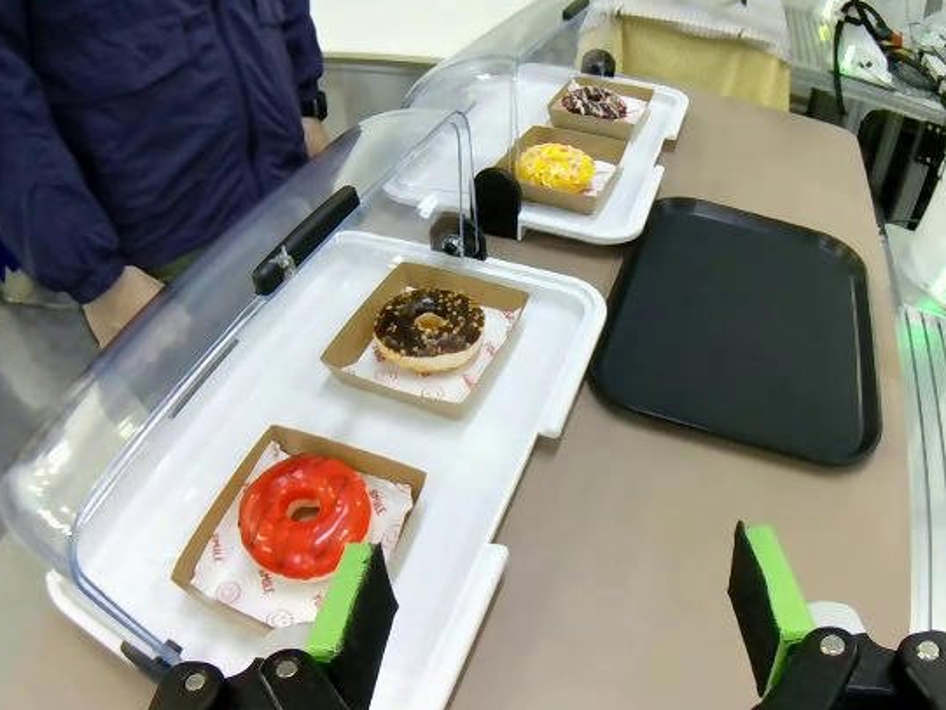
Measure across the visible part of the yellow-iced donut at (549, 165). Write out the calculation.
Real span: about 9.1 cm
Edge pixels: (517, 158), (593, 174)
Apparent span = sqrt((593 - 517)^2 + (174 - 158)^2) = 78 px
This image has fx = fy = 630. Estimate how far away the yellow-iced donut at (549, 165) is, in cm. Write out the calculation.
Distance = focal length * real span / apparent span = 630 * 9.1 / 78 = 73.5 cm
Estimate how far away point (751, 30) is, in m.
1.49
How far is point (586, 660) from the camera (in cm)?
36.5
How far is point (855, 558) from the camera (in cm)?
40.6
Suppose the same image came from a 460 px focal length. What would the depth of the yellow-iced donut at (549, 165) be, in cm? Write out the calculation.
Distance = focal length * real span / apparent span = 460 * 9.1 / 78 = 53.7 cm
